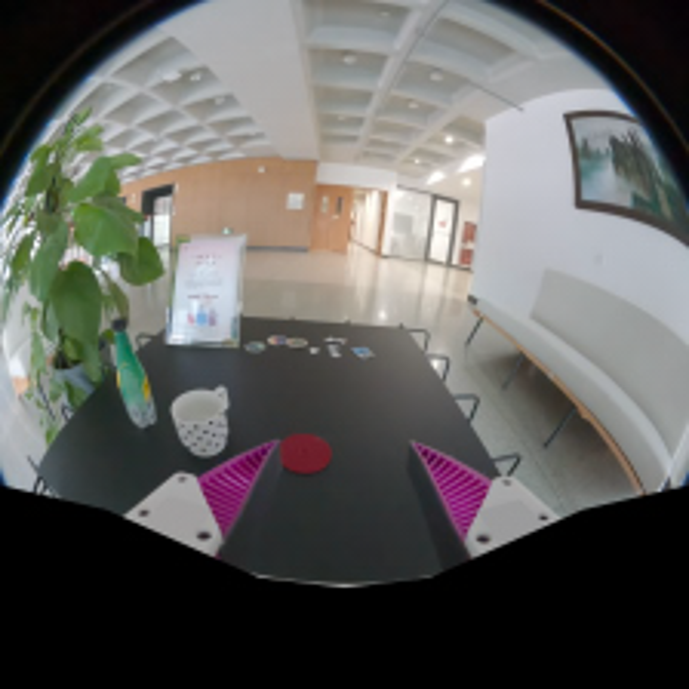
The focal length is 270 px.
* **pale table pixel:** can't see any pale table
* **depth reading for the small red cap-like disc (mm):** 415
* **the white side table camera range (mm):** white side table not visible
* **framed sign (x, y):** (207,290)
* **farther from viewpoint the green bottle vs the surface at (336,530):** green bottle
